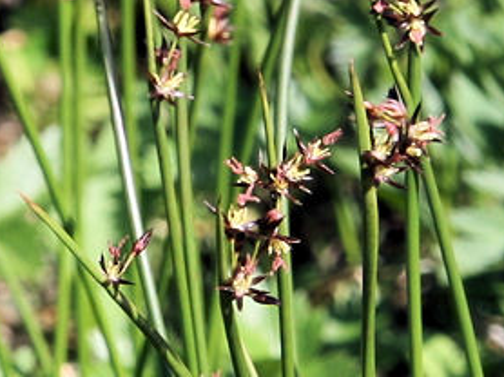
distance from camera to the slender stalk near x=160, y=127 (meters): 0.24
